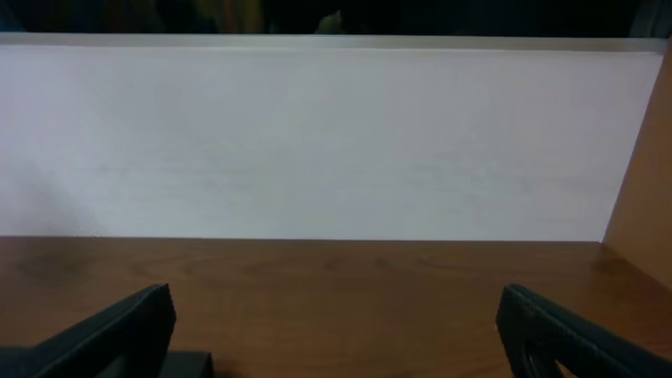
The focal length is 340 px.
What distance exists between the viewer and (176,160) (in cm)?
62.0

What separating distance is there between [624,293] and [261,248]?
0.611 m

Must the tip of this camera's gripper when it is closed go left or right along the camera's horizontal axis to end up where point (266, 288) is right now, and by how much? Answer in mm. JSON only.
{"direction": "left", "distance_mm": 105}

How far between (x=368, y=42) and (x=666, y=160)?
53.0 centimetres

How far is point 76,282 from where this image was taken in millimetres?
538

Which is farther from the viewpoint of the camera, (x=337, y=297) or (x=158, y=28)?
(x=158, y=28)

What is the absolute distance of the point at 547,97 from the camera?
58.1 centimetres

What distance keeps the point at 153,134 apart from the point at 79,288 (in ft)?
0.898

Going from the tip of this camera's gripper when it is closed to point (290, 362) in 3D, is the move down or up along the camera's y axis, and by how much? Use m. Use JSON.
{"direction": "down", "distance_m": 0.175}

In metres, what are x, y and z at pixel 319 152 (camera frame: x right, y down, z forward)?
(-0.024, -0.063, 0.615)

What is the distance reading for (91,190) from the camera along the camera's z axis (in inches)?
25.30

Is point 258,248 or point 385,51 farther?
point 258,248

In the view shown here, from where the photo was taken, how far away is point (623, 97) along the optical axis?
1.905 feet

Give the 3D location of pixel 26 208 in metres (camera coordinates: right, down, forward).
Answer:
(-0.597, 0.041, 0.657)

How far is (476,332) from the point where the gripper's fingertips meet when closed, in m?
0.439

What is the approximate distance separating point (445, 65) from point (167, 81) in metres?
0.466

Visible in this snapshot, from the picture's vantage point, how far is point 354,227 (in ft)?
2.199

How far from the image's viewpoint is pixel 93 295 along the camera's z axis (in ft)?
1.678

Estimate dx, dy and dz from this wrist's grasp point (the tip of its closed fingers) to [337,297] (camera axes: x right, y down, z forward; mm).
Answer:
(7, 133, 423)

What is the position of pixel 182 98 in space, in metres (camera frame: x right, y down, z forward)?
(-0.258, -0.153, 0.581)

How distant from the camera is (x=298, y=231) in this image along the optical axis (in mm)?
673

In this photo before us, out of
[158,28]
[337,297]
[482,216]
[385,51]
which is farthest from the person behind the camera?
[482,216]

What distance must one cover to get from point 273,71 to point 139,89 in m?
0.233

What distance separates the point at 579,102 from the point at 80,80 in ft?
2.805

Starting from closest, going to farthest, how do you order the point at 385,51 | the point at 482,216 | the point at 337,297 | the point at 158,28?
the point at 337,297, the point at 385,51, the point at 158,28, the point at 482,216

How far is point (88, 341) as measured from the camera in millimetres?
64

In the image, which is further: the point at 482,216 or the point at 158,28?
the point at 482,216
